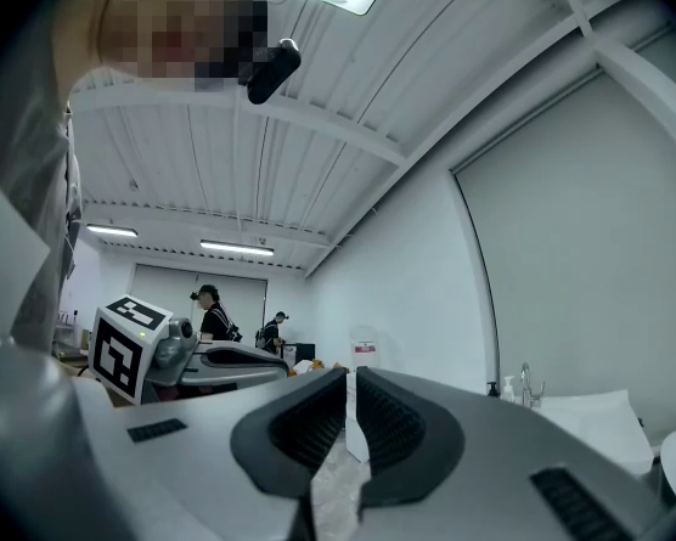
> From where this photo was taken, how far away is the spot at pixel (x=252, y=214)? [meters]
2.57 metres
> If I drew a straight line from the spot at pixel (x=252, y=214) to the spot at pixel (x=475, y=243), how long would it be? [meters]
2.77 metres
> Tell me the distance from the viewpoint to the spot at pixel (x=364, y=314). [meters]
2.16 metres
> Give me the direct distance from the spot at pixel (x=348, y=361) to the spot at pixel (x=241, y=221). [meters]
2.61 metres
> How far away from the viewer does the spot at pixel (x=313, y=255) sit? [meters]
4.01 metres
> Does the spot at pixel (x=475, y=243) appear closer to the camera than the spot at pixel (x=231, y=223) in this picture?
Yep
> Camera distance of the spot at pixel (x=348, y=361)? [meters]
2.33 metres
